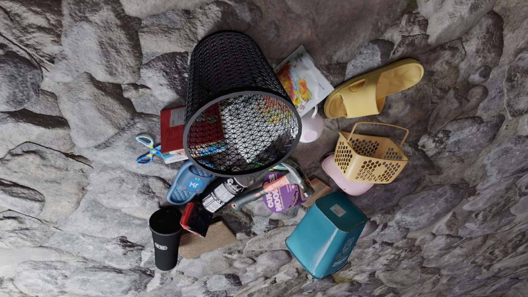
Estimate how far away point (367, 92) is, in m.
0.91
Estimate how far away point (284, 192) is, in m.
1.08
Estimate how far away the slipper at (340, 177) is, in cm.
119.6
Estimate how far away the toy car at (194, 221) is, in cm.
117.0
